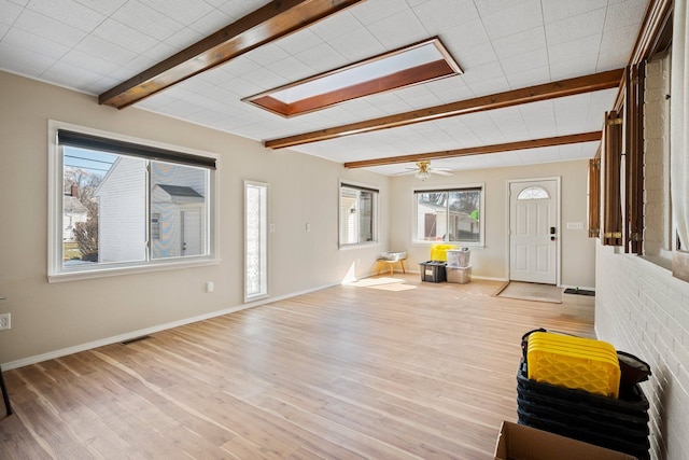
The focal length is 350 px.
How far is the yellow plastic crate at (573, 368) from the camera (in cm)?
146.2
